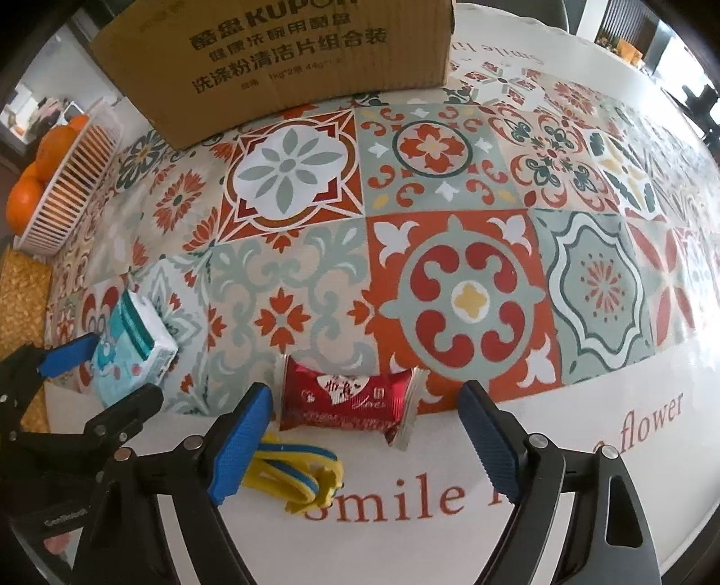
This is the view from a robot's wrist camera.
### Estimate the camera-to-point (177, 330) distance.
13.9 cm

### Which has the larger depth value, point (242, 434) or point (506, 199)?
Point (506, 199)

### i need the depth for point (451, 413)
11.6 cm

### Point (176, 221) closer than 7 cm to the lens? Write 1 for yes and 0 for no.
0

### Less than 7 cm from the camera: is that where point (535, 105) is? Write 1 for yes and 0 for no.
0

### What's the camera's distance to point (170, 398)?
13.1 cm

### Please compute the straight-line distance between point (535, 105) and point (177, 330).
31.7 cm

